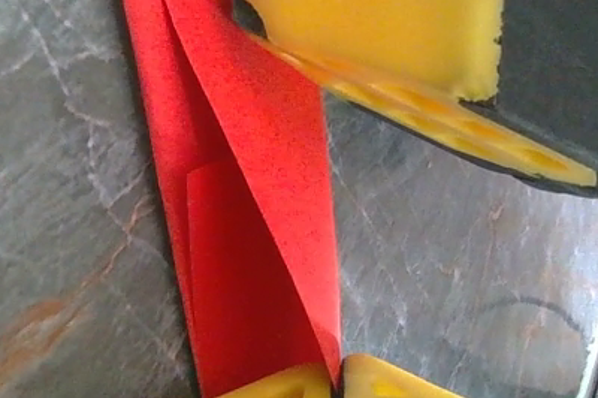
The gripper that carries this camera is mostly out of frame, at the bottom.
Prompt: Is the red paper at 236,129 within a radius of 90 mm around the gripper fingertips?
[A] No
[B] Yes
Response: B

